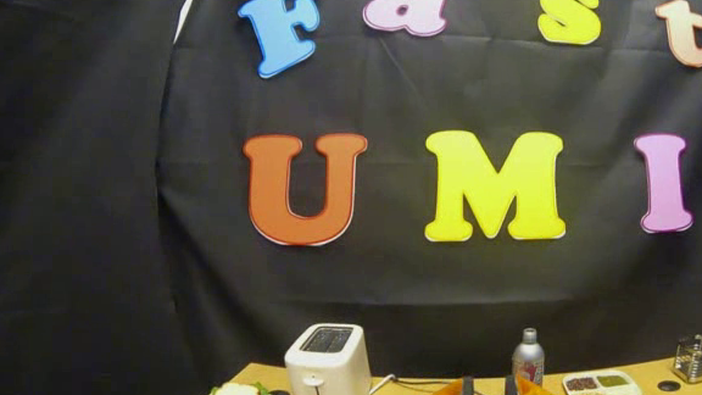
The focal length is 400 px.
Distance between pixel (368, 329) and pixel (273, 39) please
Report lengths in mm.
919 millimetres
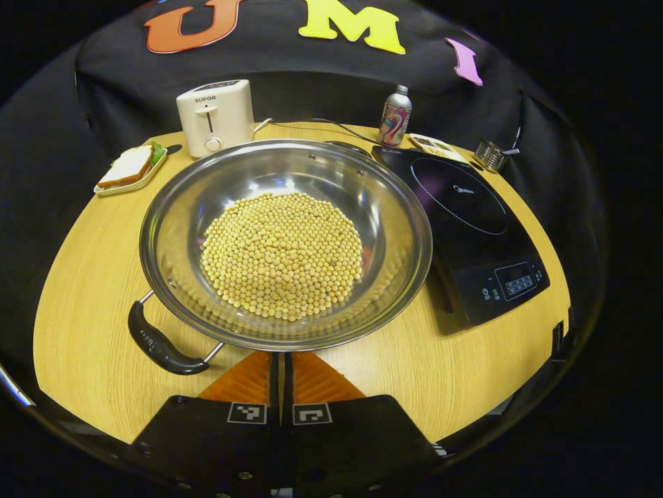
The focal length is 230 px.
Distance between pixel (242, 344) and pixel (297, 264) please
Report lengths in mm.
116 millimetres
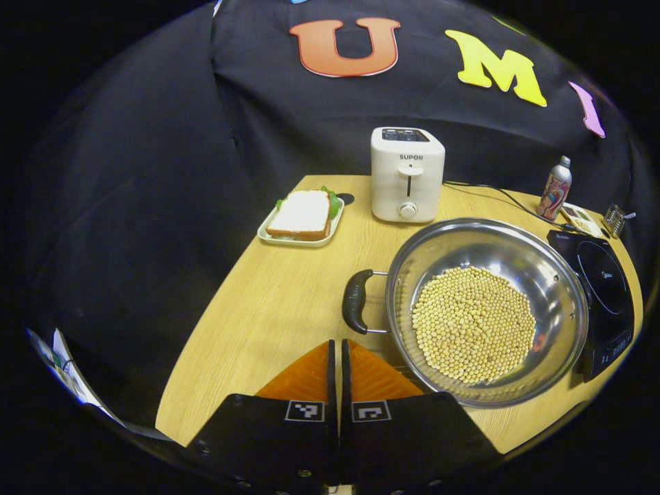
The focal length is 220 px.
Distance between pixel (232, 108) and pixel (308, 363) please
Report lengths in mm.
768 millimetres
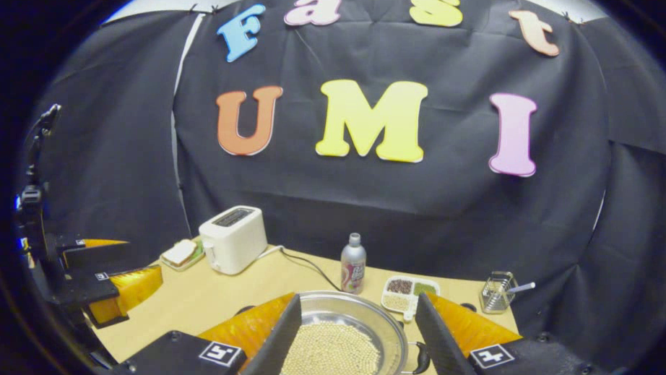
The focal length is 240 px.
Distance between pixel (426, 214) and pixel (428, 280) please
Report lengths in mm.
233 millimetres
